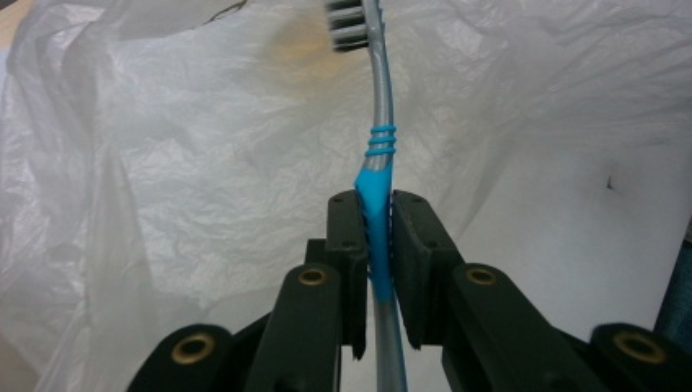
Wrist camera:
(1) Which is at a greater distance from the camera, the point at 541,237 or the toothbrush at 377,164?
Solution: The point at 541,237
(2) Which is at a greater distance from the camera, the point at 258,115 or the point at 593,252?
Solution: The point at 258,115
(3) Give me the range from the camera to the plastic bag at 180,164.
Solution: 24.1cm
(4) Compute the norm of the vector from the plastic bag at 180,164 to the point at 593,252.
Solution: 26.7cm
(5) So how far away from us is the point at 514,128 in this picture?
Solution: 24.8cm
